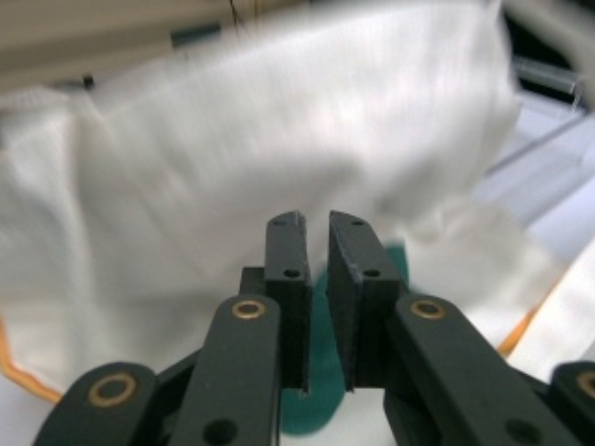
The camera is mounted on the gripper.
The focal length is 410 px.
Q1. Does the spot at (103,78) lie farther from the camera than the spot at (246,25)? Yes or no?
A1. yes

Q2. Checking: how far is the spot at (575,112) from my camera right now?
A2. 54.4 cm

Q3. How far from the spot at (508,298) is the spot at (528,106)?
A3. 39.5 cm

